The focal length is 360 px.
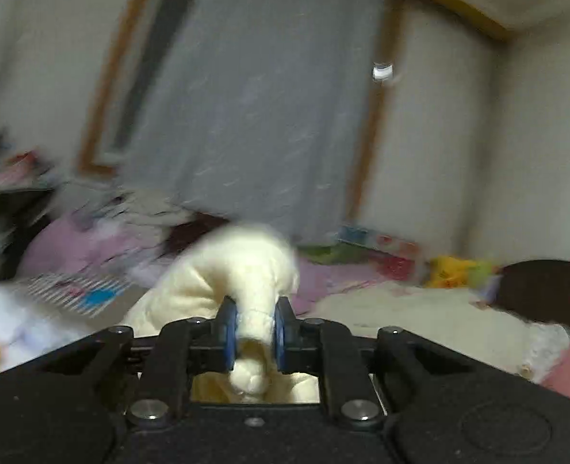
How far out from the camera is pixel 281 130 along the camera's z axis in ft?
5.66

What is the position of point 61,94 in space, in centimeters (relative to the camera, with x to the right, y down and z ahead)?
(-121.0, -74.9, 156.6)

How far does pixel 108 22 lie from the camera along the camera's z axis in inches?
60.73

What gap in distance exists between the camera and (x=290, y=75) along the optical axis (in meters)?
1.69

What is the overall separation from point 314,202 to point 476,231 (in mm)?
1046

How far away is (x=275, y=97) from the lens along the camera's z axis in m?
1.70

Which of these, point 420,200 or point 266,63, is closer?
point 266,63

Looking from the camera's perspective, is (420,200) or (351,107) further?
(420,200)

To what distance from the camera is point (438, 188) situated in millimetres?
1973

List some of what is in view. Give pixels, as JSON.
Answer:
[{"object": "cream-yellow knit garment", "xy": [235, 277]}]

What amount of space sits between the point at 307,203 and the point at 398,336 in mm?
1684

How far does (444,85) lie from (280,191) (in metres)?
1.22

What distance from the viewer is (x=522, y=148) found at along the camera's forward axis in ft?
5.37

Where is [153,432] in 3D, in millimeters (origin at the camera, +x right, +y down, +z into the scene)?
(-22, 36, 53)

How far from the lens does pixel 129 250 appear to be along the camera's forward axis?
1.32 meters

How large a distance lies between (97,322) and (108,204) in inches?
28.95

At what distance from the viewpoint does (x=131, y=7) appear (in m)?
1.55

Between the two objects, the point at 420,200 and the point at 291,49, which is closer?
the point at 291,49
